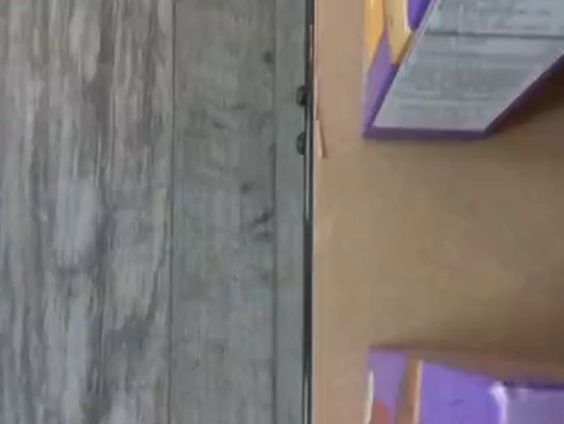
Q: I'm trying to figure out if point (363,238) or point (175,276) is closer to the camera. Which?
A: point (363,238)
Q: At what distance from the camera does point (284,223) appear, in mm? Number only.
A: 407
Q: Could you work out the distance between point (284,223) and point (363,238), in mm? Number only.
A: 76
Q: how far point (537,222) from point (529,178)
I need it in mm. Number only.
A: 17
